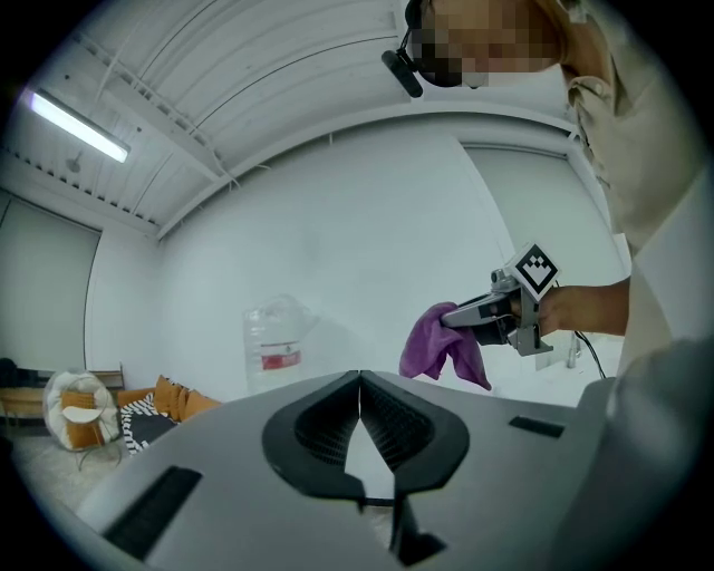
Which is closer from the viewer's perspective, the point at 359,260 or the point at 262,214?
the point at 359,260

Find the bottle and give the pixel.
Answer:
(276, 335)

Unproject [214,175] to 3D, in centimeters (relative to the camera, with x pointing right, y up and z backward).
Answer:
(-143.0, 112.1, -120.4)

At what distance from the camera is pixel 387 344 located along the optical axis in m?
0.786

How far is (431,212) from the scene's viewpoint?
86.0 centimetres

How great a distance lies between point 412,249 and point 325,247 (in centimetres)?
49.7

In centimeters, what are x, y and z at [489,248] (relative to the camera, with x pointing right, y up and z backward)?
(69.8, 20.5, -74.6)

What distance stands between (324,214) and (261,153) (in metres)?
0.957

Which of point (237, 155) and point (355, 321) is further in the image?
point (237, 155)

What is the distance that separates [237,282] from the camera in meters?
1.114

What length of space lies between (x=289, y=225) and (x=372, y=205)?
576 millimetres

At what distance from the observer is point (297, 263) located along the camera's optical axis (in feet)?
3.288

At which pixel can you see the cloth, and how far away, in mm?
(444, 342), 224 mm

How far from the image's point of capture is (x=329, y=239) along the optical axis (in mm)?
979

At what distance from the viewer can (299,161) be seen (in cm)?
121.4

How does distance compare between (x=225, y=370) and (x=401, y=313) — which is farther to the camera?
(x=225, y=370)

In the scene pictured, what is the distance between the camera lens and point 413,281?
2.676 ft

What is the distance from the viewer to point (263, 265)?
1.071 metres

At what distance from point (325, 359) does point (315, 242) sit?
684 millimetres
